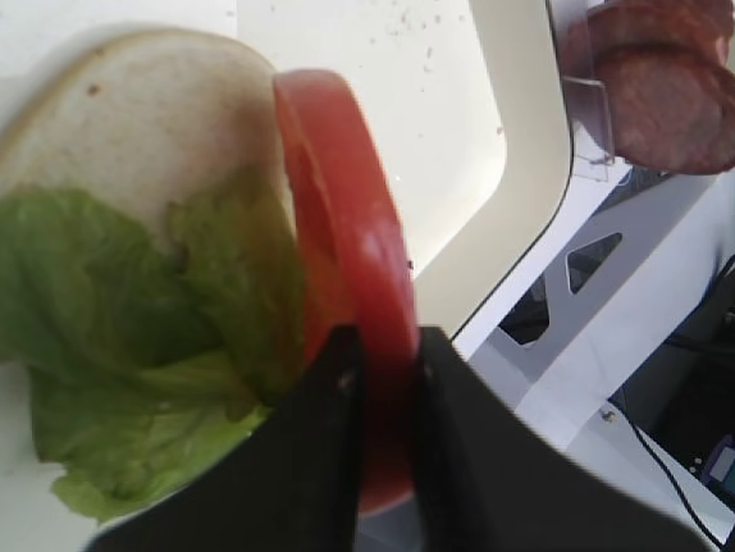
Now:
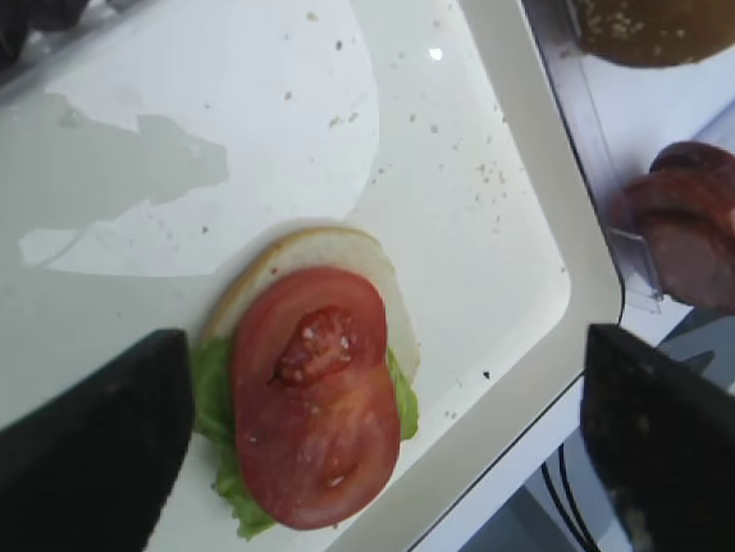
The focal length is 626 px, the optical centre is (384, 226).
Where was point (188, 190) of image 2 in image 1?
out of view
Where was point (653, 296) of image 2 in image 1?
[603, 160]
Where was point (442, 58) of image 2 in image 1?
out of view
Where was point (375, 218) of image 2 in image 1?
[262, 30]
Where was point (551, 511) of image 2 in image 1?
hidden
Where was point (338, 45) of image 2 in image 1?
out of view
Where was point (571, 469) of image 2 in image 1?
hidden
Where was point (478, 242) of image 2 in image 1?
[403, 84]
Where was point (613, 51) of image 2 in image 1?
out of view
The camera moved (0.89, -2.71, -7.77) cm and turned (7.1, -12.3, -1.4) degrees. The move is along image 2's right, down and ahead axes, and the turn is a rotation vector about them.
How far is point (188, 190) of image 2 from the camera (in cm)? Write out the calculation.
In image 1: out of view, so can't triangulate
Depth by eye ≈ 21.0 cm
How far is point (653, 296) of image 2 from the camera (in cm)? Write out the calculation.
In image 1: (603, 160)
Lens distortion: small
With the camera's turn undone = (603, 160) rotated by (-7.1, 12.3, 1.4) degrees = (768, 243)
Disparity in x = 768 − 653 = 115 px
Pixels from centre = 768 − 384 = 384 px
Depth = (focal length × move right − pixels from centre × move ahead) / disparity = (626 × 0.89 − 384 × (-7.77)) / 115 = (557.14 − (-2983.68)) / 115 = 3540.82 / 115 = 30.8 cm
